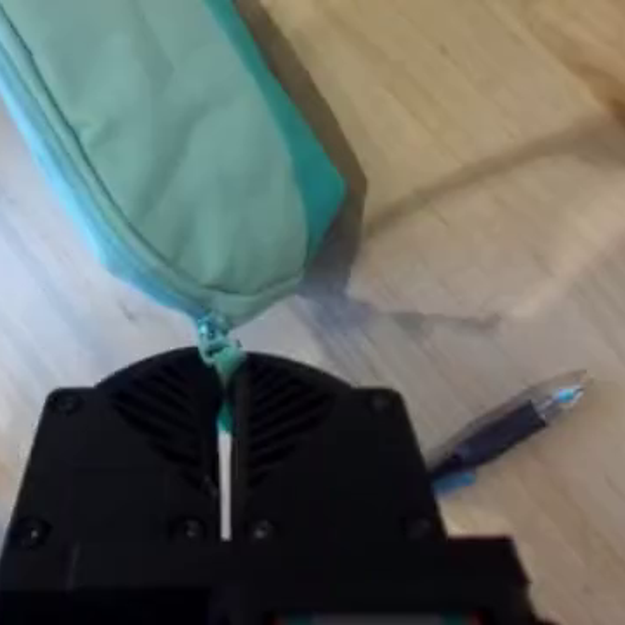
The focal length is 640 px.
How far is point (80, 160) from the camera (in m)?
0.198
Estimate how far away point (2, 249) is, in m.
0.364
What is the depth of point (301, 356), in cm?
28.4
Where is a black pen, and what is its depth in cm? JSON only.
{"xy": [509, 424], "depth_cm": 23.7}
